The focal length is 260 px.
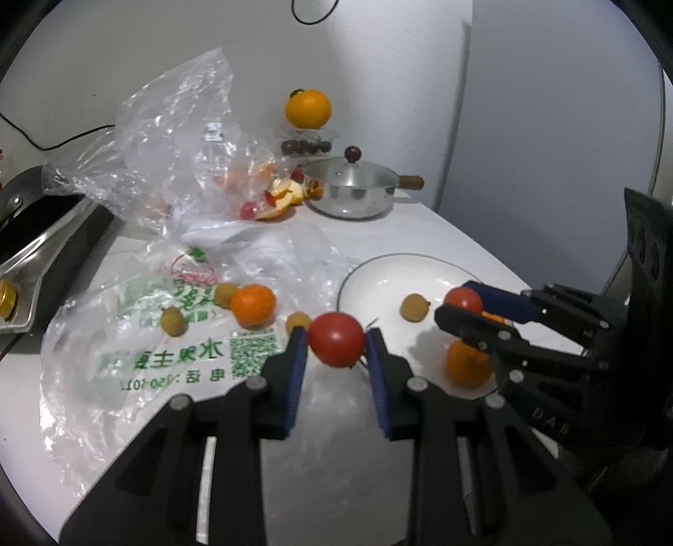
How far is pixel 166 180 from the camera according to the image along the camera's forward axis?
26.2cm

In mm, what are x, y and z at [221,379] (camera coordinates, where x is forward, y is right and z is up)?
(176, -89, -85)

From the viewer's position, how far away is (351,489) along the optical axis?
0.390ft

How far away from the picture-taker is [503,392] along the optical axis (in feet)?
0.260

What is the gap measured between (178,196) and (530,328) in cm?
46.5

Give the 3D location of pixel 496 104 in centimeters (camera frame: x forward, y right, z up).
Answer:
(38.8, 35.1, 36.3)

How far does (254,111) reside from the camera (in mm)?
491

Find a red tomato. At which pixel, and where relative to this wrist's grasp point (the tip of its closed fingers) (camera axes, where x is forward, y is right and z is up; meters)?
[335, 336], offset (-0.021, 0.001, 0.006)

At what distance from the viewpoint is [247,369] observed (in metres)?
0.187

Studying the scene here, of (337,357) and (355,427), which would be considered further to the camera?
(355,427)

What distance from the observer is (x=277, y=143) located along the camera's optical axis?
19.06 inches

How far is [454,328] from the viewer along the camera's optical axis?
0.438ft

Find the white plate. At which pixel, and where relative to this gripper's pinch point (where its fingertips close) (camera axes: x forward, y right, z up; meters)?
[377,273], offset (0.132, 0.045, 0.033)

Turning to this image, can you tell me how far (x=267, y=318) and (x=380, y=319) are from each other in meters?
0.102

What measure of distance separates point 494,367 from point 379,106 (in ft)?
2.343

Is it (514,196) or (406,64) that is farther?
(406,64)

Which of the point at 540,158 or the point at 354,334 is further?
the point at 540,158

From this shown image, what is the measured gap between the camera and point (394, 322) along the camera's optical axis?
0.232 meters

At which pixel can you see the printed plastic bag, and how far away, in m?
(138,356), 0.172 m

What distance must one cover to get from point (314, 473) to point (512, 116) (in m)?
0.641
